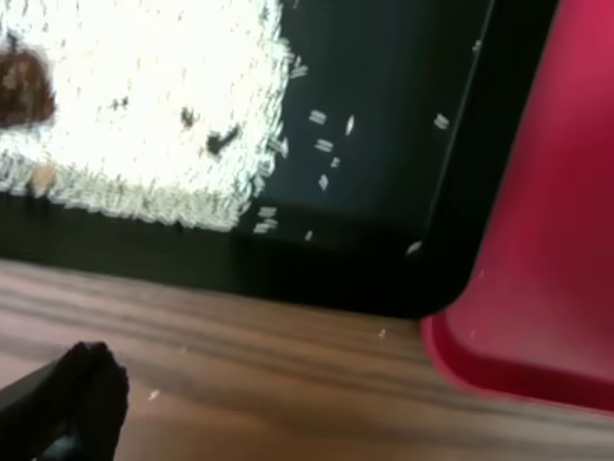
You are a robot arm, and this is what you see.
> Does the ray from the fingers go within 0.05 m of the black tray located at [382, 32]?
yes
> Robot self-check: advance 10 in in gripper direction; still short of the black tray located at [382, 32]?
no
